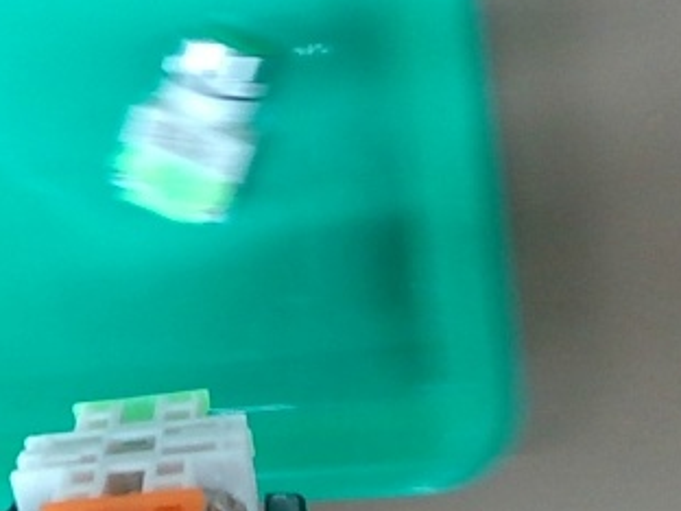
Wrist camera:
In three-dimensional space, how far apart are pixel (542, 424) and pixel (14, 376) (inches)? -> 8.5
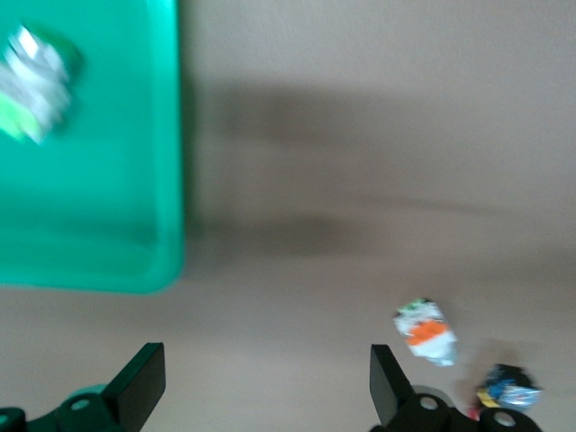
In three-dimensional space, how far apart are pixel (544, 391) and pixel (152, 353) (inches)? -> 17.3
